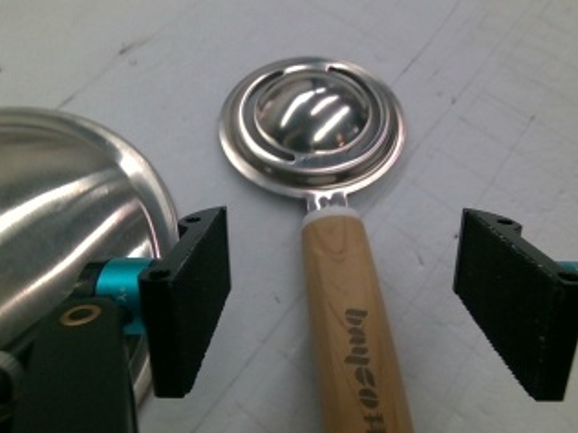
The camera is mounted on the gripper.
What's the length of the vector from the spot at 150,41 to the spoon at 313,134 (cm)?
9.2 centimeters.
Is the camera more than 30 centimeters away from the spoon at 313,134? Reply YES or NO.
NO.
What's the z-distance of the spot at 405,196 from the camera (cm)?
15.0 centimeters.
Where along the depth axis is the spot at 273,218, counting from the camera (cm)?
14.7 centimeters.
How much distance separates the camera from the spot at 189,90 (cm)?
17.1 centimeters.
Depth comparison between the spot at 150,41 and the spot at 107,326: which is farther?
The spot at 150,41.
